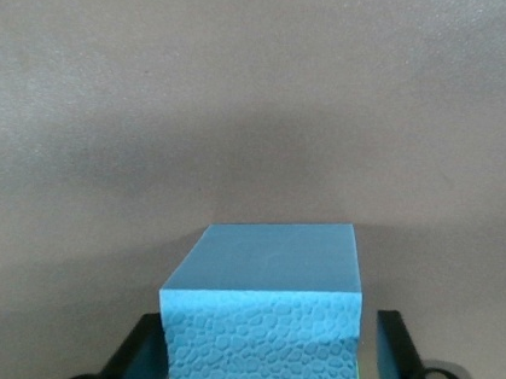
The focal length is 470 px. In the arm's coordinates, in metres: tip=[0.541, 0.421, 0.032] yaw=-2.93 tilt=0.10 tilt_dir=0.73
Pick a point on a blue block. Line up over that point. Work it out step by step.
Blue block: at (260, 307)
Going straight down, the gripper lands at: (271, 328)
Error right in the picture ≈ 0.001 m
Error up in the picture ≈ 0.022 m
Picture right, in the arm's axes = (cos(yaw), sin(yaw)) = (cos(-2.93), sin(-2.93)) = (-0.978, -0.210)
Picture up, in the arm's axes = (-sin(yaw), cos(yaw)) = (0.210, -0.978)
Move = error right · picture right + error up · picture up = 0.001 · (-0.978, -0.210) + 0.022 · (0.210, -0.978) = (0.004, -0.022) m
New position = tip + move = (0.541, 0.421) + (0.004, -0.022) = (0.545, 0.399) m
Length of the move = √(0.004² + (-0.022)²) = 0.022 m
Lined up before moving (within 0.02 m)? 0.022 ≥ 0.02, so no
